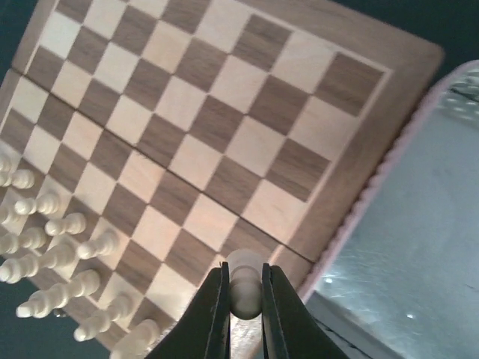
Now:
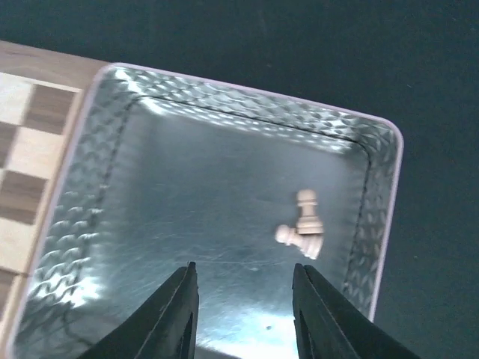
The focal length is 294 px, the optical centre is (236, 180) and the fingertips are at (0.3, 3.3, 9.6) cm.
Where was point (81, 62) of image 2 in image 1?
[399, 37]
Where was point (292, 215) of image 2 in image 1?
out of view
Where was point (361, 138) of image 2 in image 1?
out of view
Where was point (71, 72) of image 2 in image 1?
[382, 47]
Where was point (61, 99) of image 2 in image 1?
[363, 76]
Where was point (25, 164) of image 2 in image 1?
[310, 139]
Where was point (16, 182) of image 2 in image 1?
[296, 154]
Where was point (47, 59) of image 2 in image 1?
[358, 24]
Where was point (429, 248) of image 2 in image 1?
out of view
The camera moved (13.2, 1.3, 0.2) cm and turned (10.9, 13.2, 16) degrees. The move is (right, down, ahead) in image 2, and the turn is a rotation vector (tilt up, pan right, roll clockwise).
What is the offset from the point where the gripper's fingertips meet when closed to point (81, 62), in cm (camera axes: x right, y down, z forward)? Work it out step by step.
Match in image 1: (399, 37)
Lens distortion: small
With the camera's turn undone = (399, 37) rotated by (-10.9, -13.2, -16) degrees = (281, 84)
Disparity in x = 281 − 81 = 200 px
Pixels from centre = 281 − 236 = 45 px
Depth = (focal length × move right − pixels from centre × move ahead) / disparity = (294 × 13.2 − 45 × 0.2) / 200 = (3880.8 − 9) / 200 = 3871.8 / 200 = 19.4 cm
Right of the camera = (x − centre x) × depth / focal length = (81 − 236) × 19.4 / 294 = -10.2 cm
Down from the camera = (y − centre y) × depth / focal length = (62 − 180) × 19.4 / 294 = -7.8 cm
From the fingertips = (right, down, depth) − fingertips = (-10.2, -7.8, 19.4) − (0.3, 3.3, 9.6) = (-10.5, -11.1, 9.8) cm
Between the fingers? no
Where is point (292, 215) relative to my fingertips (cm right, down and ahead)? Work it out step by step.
Match in image 1: out of view, so can't triangulate
Depth by eye ≈ 18.9 cm
Right of the camera = (x − centre x) × depth / focal length = (292 − 236) × 18.9 / 294 = 3.6 cm
Down from the camera = (y − centre y) × depth / focal length = (215 − 180) × 18.9 / 294 = 2.2 cm
From the fingertips = (right, down, depth) − fingertips = (3.6, 2.2, 18.9) − (0.3, 3.3, 9.6) = (3.3, -1.1, 9.3) cm
Between the fingers? no
